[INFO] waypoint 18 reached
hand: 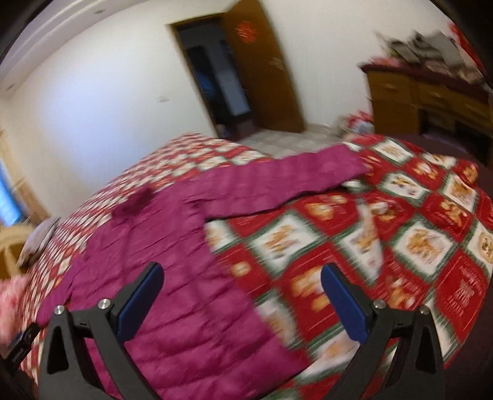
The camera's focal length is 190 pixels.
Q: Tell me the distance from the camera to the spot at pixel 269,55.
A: 1.55 m
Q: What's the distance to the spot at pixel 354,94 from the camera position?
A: 1.22 m
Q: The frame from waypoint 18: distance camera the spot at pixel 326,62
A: 1.22 m
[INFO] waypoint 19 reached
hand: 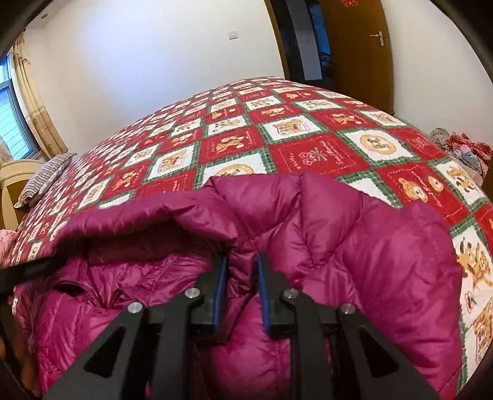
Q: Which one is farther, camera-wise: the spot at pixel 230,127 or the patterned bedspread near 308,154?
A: the spot at pixel 230,127
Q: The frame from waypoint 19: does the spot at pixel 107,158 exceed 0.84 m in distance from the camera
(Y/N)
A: N
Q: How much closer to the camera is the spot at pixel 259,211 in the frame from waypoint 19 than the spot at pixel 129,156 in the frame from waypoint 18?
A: 1.84 m
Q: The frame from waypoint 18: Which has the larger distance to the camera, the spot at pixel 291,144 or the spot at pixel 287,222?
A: the spot at pixel 291,144
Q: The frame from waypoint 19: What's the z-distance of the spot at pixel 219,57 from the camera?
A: 1.12 m
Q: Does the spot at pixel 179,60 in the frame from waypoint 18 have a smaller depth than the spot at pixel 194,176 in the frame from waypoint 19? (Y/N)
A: N
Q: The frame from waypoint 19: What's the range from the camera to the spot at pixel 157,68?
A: 1.05 m
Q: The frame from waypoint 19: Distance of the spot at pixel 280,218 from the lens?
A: 0.14 m
